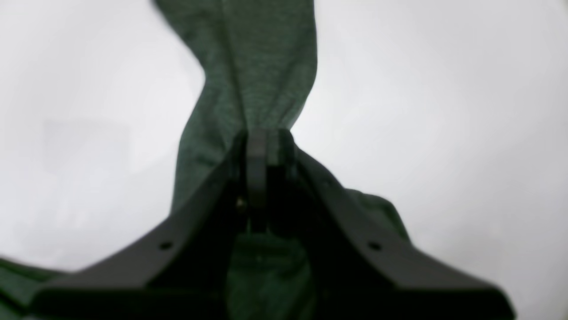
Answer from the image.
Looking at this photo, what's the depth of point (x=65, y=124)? About 14.7 centimetres
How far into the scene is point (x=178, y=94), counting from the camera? About 14.6 centimetres
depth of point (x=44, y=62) About 14.5 centimetres
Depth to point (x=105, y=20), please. About 14.3 centimetres
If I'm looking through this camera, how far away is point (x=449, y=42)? About 16.2 centimetres
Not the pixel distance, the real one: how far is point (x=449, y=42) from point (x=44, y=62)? About 25.8 centimetres
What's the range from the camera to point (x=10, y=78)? About 14.6 centimetres
